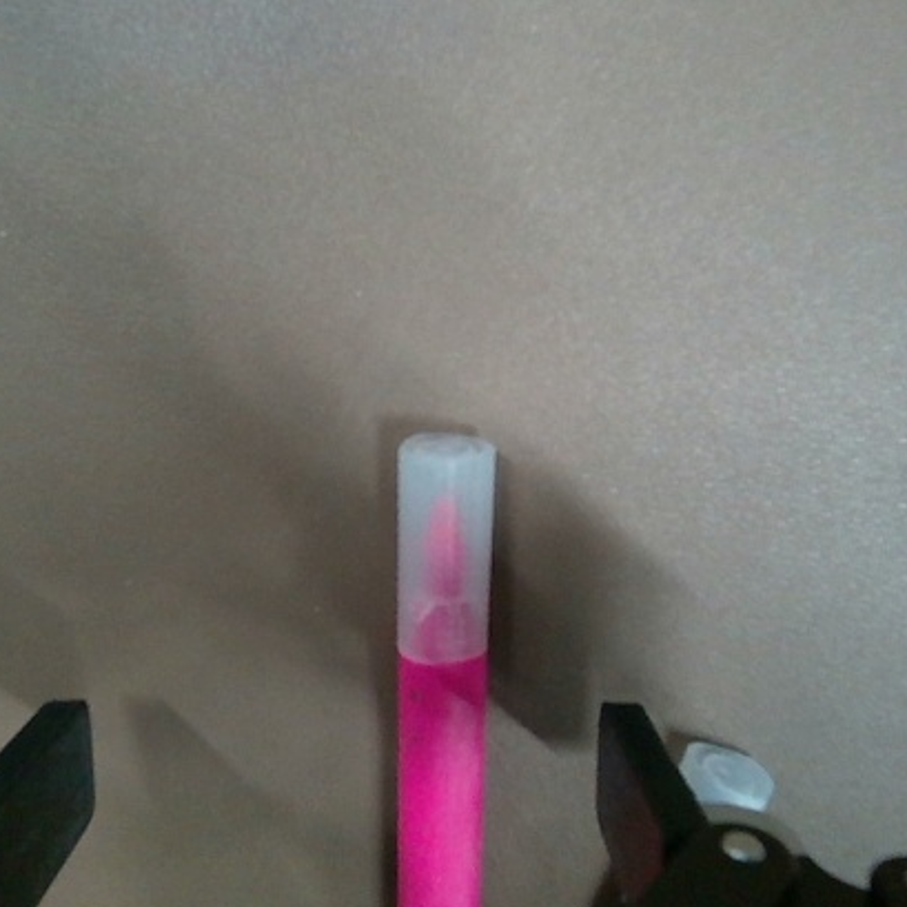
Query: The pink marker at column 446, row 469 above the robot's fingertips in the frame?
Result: yes
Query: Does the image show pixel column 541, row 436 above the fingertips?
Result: yes
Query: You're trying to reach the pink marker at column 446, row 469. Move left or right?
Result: right
